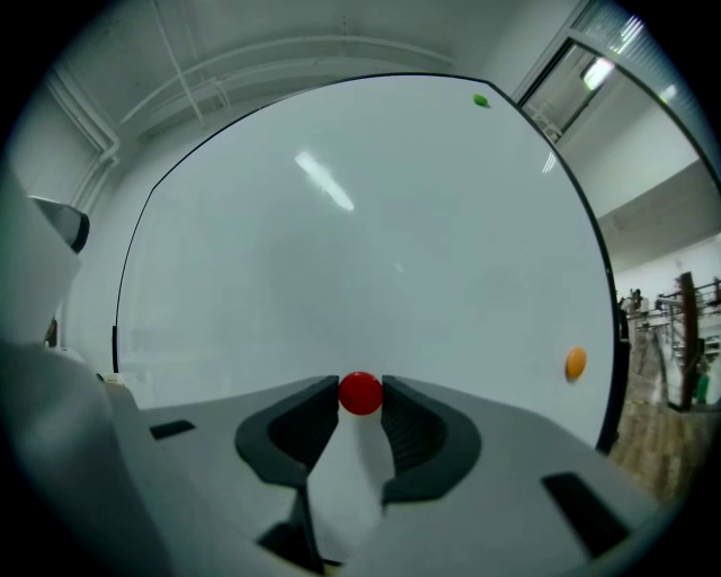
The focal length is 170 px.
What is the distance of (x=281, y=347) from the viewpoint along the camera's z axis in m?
0.137

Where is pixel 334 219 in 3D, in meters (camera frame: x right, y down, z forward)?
(-0.027, -0.067, 0.152)

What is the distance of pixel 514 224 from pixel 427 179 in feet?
0.311

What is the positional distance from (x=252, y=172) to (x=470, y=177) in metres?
0.281

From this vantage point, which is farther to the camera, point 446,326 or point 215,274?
point 215,274

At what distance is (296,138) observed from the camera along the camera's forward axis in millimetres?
194

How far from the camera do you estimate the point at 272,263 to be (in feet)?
0.506

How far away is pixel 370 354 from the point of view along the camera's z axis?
125 millimetres

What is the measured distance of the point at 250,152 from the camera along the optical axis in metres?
0.209

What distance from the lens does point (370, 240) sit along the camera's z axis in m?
0.142

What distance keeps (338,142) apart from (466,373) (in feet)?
0.927

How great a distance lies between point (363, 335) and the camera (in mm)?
129

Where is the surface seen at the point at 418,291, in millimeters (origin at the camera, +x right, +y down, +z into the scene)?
(43, 1, 128)

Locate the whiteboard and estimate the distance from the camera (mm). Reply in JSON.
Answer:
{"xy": [339, 227], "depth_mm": 149}

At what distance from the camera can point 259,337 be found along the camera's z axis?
142 millimetres

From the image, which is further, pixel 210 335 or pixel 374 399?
pixel 210 335

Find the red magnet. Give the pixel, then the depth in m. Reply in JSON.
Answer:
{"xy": [361, 393], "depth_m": 0.096}

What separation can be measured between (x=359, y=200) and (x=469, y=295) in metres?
0.129
